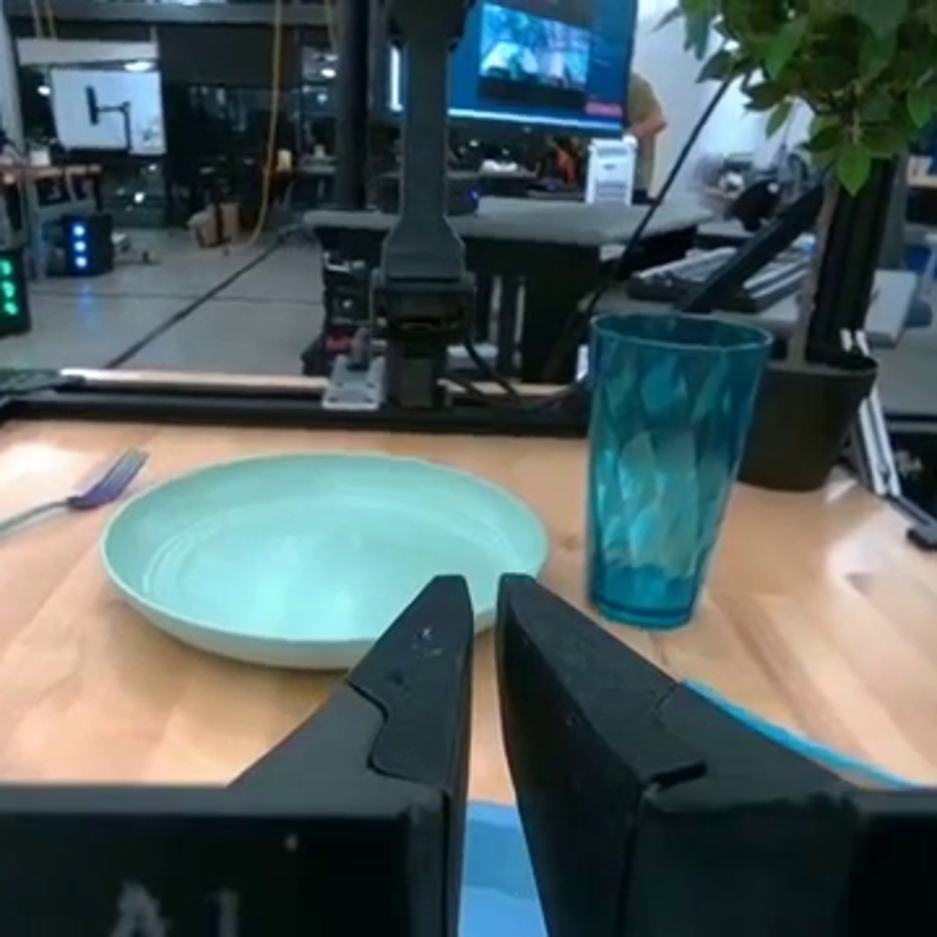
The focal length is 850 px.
Q1. Right or left — which way should the gripper go to line up with the cup seen at x=678, y=363?
A1. right

Q2. To reach the cup seen at x=678, y=363, which way would the plate seen at x=271, y=555 need to slide across the image, right or left?
A2. right

Q3. Moving the cup seen at x=678, y=363 toward the plate seen at x=271, y=555: up or down, as seen in the picture?
A3. down

